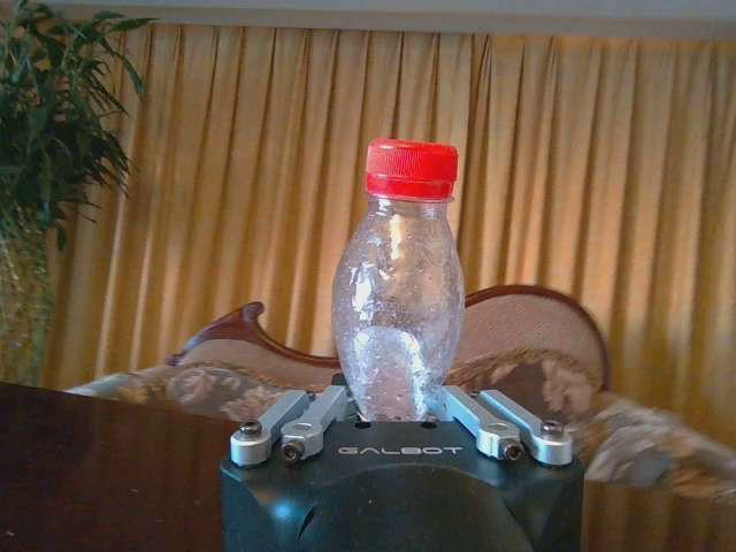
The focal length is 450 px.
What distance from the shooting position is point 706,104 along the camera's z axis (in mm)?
2145

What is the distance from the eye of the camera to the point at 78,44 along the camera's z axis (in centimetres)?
186.5

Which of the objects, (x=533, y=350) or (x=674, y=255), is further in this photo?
(x=674, y=255)

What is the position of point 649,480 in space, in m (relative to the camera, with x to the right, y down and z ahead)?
(0.510, 0.359, 0.796)

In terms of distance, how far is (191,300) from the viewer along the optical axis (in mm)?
2447

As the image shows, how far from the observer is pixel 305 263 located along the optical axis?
2362 millimetres

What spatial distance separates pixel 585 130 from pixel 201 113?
201.8 centimetres

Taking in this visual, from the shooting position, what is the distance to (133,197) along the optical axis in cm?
250.3

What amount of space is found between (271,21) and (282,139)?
61.8cm

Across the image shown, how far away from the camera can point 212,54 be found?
247.0 cm

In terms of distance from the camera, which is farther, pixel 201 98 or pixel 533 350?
pixel 201 98

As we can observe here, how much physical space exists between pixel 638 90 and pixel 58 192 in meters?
2.682

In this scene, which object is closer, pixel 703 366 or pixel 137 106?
pixel 703 366

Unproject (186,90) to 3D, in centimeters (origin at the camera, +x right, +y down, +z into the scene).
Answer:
(-97.8, -105.2, 248.1)

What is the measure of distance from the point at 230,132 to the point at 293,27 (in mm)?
656

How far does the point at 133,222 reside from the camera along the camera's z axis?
2499 mm

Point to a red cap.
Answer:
[409, 170]

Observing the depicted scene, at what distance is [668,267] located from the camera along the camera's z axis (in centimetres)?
214.3
